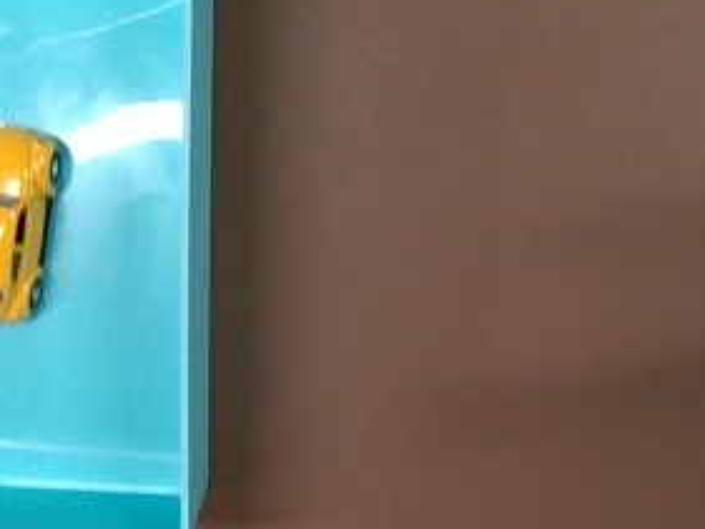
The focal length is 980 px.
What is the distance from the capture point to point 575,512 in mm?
536

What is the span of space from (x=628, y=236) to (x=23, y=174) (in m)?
0.316

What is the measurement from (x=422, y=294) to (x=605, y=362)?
0.106 m

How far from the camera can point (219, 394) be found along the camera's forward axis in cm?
53.9

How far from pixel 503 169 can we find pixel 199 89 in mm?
164

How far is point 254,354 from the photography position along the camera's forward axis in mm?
536

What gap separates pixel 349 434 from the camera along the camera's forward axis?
537 mm

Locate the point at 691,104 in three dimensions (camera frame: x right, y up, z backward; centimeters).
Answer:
(17.4, 8.1, -51.7)

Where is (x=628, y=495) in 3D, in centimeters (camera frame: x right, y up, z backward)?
(15.4, -12.9, -53.5)

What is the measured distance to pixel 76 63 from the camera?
0.526 metres

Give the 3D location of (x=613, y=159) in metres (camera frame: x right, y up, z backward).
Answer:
(0.136, 0.054, -0.520)

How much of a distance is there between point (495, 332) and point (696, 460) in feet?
0.436

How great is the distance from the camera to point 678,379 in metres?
0.529

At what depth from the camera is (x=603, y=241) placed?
524 millimetres

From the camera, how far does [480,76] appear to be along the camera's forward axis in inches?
20.44

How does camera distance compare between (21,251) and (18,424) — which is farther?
(18,424)

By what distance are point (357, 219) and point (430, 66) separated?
87mm

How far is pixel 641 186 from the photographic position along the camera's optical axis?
0.521 meters

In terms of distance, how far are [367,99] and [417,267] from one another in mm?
92
